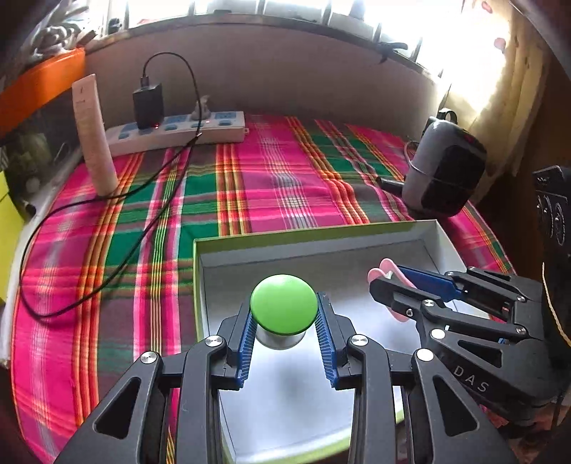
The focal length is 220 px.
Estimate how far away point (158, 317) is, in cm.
13.5
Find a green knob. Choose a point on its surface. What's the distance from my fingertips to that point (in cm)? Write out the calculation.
Where the fingertips would meet: at (284, 299), depth ~ 13.1 cm
Green knob: at (282, 302), depth ~ 10.3 cm
Ahead = object depth - fingertip depth = 10.3 - 13.1 = -2.8 cm
Right of the fingertips ~ -0.1 cm
Down from the fingertips ~ -0.6 cm
Straight-line distance = sqrt(ahead**2 + right**2 + down**2) = sqrt((-2.8)**2 + (-0.1)**2 + (-0.6)**2) = 2.9 cm
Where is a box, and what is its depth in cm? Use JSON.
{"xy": [286, 414], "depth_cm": 11.0}
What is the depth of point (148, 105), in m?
0.23
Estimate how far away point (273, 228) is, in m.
0.20
